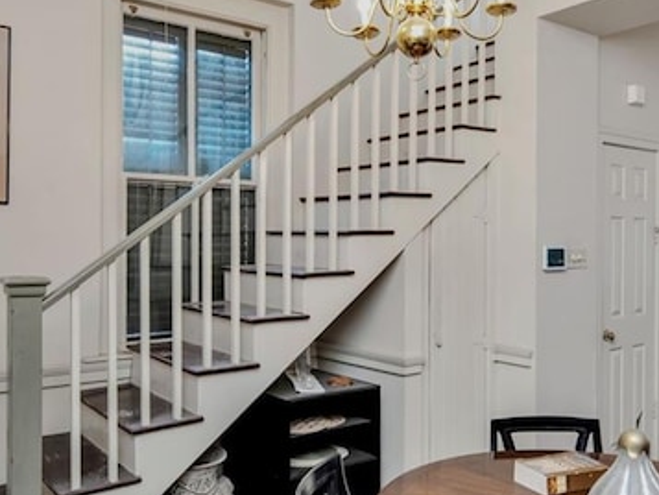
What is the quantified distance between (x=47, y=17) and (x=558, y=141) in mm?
2493

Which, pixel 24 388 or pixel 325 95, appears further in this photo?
pixel 325 95

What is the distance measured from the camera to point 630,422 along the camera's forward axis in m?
3.94

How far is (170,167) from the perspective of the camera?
11.6ft

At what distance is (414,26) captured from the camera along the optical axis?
1.92 metres

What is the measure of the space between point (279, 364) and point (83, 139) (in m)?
1.38

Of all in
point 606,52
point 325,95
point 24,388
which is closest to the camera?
point 24,388

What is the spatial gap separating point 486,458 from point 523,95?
1904 millimetres

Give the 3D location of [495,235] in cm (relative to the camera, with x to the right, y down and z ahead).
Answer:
(89, -6, 349)

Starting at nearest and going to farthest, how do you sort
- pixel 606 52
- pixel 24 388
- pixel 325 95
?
pixel 24 388
pixel 325 95
pixel 606 52

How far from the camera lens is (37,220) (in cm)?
309

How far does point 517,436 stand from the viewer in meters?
3.40

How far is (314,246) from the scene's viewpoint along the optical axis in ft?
10.7

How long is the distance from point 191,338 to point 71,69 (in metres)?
1.36

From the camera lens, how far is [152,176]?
3.47 metres

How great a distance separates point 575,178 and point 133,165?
2.28 meters

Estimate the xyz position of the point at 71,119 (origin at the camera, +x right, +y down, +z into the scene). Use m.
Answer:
(-1.16, -0.59, 3.16)

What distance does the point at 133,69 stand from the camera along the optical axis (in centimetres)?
344

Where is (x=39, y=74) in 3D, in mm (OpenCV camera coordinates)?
(-1268, -765, 3091)

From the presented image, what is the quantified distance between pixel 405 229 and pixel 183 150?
49.0 inches

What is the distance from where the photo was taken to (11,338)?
7.63 ft
